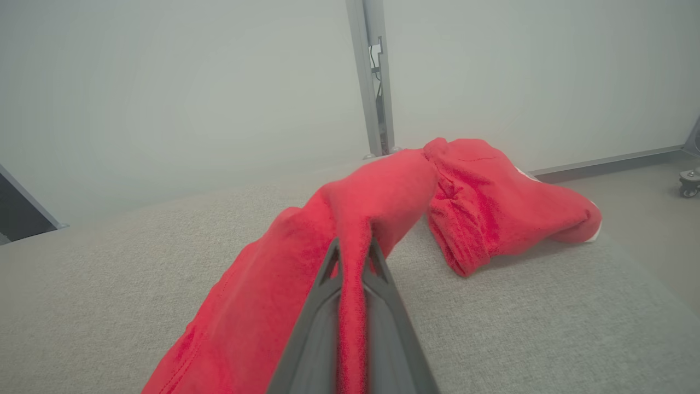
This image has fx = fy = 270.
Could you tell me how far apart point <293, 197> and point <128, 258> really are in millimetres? 230
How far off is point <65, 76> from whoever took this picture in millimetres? 556
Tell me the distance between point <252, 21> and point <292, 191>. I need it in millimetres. 398
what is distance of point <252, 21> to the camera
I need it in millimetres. 537
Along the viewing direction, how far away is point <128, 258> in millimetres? 351
